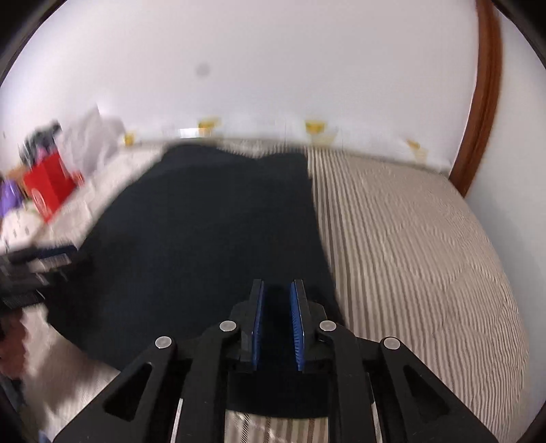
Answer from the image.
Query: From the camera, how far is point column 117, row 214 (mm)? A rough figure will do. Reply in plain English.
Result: Roughly 165 mm.
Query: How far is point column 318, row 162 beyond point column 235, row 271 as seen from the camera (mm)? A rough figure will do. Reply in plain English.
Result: Around 265 mm, I think.
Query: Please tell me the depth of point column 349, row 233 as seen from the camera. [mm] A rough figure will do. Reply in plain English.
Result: It's about 257 mm away.
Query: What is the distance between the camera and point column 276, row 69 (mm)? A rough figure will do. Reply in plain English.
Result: Its depth is about 378 mm.
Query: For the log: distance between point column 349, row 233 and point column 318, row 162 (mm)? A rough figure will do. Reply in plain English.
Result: 198 mm or so.
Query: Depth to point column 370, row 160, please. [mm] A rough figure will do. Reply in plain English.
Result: Around 425 mm.
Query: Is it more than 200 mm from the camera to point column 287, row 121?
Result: yep
